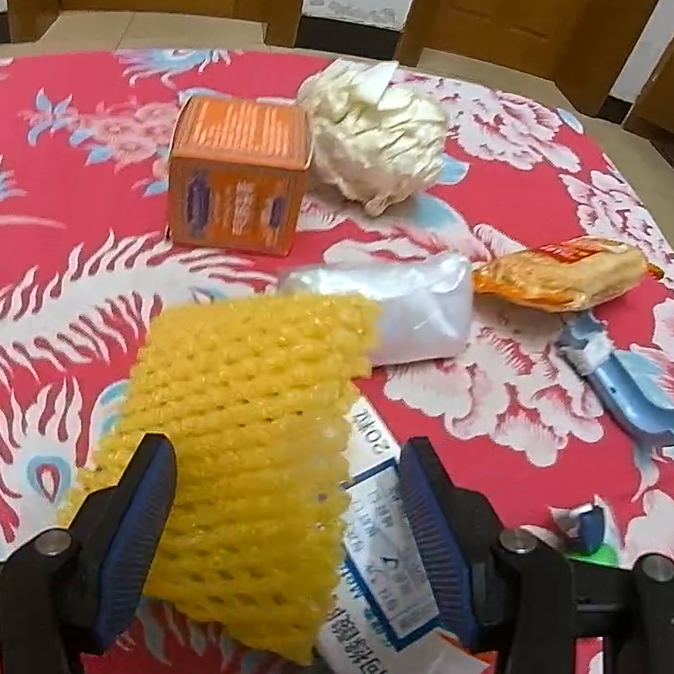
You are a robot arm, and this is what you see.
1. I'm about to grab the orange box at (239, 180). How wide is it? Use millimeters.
48 mm
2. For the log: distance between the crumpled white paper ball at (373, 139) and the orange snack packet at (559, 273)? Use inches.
3.6 in
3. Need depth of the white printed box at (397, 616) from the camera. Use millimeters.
108 mm
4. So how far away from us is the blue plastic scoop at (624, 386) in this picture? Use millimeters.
175 mm
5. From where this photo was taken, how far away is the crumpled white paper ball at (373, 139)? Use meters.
0.188 m
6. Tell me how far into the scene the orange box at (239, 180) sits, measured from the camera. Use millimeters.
165 mm
